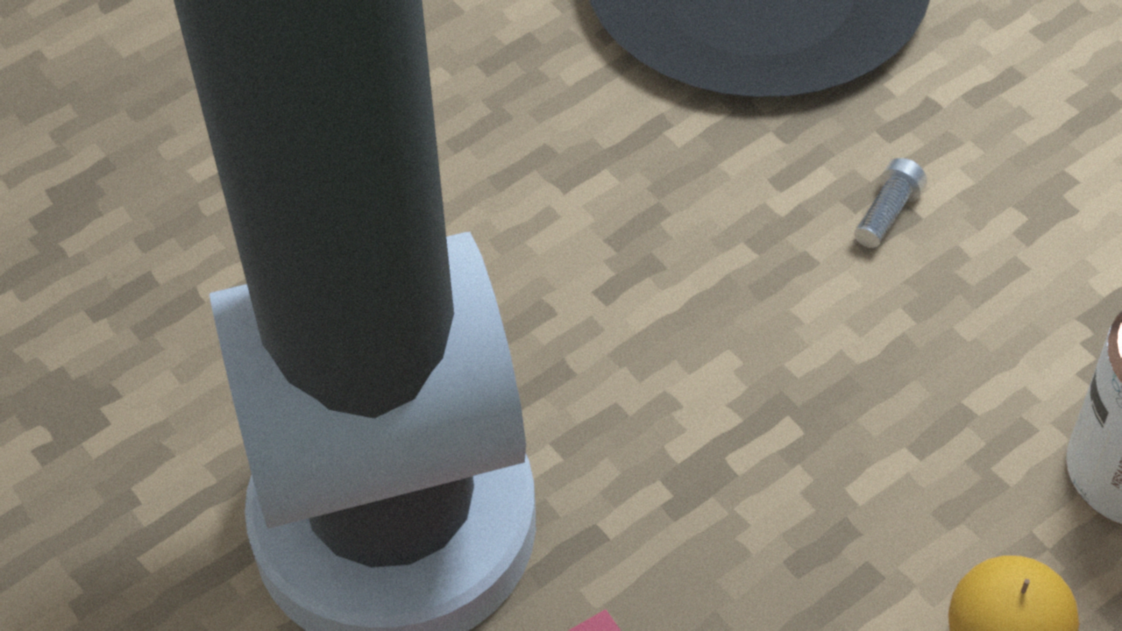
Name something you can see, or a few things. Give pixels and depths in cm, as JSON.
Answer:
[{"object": "bolt", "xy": [891, 200], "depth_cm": 106.9}]

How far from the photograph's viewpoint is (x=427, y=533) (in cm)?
90.8

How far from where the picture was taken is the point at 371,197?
2.276ft

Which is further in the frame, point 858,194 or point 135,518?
point 858,194

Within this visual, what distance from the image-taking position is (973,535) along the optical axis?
964 mm

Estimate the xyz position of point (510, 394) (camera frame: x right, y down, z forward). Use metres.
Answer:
(-0.022, 0.034, 0.823)

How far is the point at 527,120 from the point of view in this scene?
1.14m

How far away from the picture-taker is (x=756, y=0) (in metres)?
1.19

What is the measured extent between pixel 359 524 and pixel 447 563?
0.183 ft

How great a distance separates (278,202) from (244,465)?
0.34 metres

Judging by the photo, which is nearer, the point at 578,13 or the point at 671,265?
the point at 671,265

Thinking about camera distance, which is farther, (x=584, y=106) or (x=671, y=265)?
(x=584, y=106)

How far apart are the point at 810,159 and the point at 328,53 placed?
537 millimetres

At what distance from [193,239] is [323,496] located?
1.006 ft

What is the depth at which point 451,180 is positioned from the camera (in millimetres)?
1110

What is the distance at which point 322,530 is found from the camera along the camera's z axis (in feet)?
3.01

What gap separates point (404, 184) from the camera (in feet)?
2.31

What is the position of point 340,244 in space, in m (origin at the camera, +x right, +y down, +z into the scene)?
(-0.082, -0.027, 0.708)
